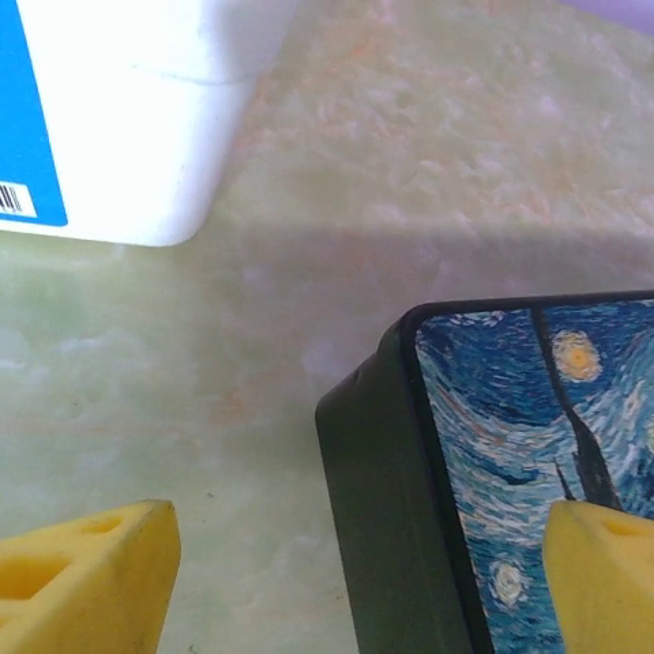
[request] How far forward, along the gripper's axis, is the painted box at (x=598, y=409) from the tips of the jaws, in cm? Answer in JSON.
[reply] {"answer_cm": 5.9}
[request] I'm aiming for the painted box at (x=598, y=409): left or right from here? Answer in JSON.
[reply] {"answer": "right"}
